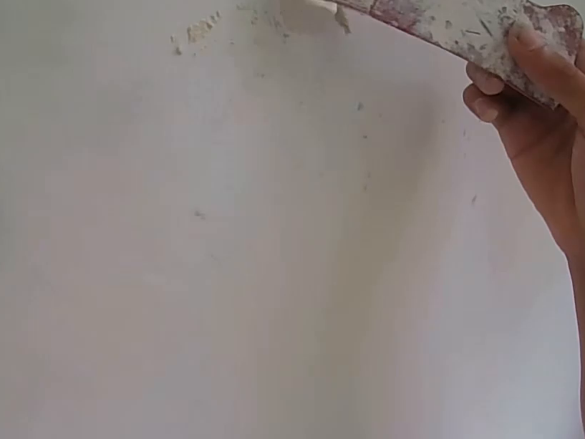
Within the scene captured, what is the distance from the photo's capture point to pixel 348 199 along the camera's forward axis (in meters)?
0.218

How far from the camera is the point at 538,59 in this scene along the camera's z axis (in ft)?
0.524

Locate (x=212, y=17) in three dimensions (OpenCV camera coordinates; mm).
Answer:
(-30, -81, 159)

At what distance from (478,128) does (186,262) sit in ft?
0.614

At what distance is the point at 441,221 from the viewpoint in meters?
0.257

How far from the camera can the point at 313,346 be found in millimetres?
231

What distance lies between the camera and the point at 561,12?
166mm

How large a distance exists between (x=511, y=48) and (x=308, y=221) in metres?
0.126

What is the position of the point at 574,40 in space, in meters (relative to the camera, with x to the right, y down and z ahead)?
(0.133, -0.095, 0.170)

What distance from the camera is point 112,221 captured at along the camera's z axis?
165mm

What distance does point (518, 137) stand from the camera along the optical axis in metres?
0.209

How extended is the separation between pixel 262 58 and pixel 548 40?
0.130 m

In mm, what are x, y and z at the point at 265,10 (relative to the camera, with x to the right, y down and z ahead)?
(-11, -88, 168)

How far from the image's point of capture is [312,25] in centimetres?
18.0

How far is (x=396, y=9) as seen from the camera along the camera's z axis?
0.162 metres
